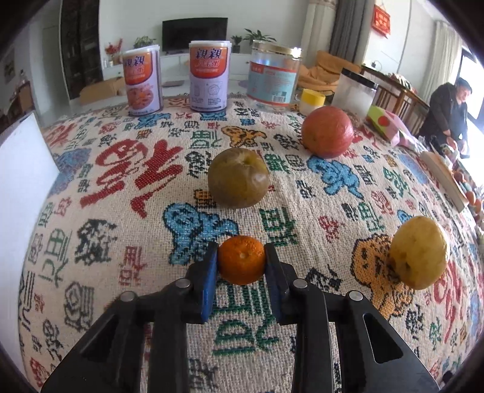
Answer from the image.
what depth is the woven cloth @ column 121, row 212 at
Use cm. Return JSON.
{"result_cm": 14}

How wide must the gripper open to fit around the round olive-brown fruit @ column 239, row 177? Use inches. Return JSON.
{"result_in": 2}

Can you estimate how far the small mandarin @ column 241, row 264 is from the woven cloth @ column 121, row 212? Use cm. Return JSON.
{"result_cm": 12}

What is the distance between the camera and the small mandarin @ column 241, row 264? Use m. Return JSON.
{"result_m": 0.10}

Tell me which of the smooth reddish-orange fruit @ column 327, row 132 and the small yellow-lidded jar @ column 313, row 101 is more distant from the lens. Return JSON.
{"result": "small yellow-lidded jar"}

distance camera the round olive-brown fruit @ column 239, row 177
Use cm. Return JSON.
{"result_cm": 13}

